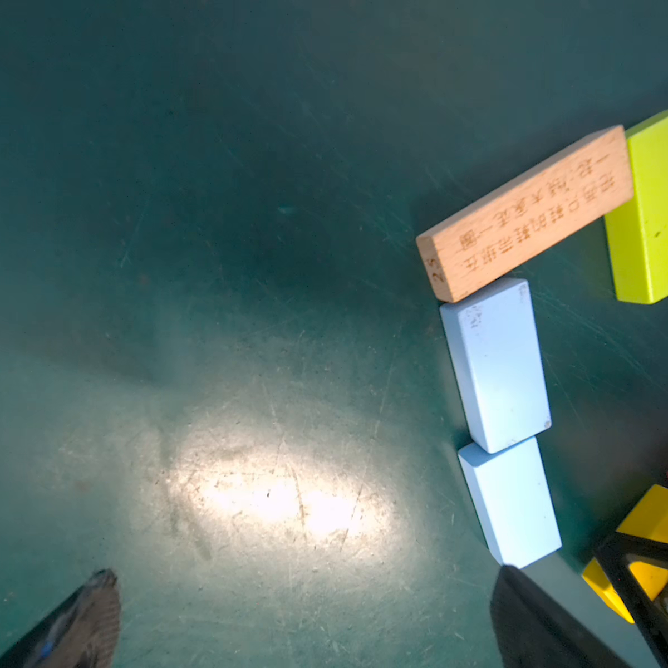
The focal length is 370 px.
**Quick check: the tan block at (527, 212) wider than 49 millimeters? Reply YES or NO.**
NO

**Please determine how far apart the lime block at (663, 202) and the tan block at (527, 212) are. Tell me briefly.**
That's roughly 53 millimeters.

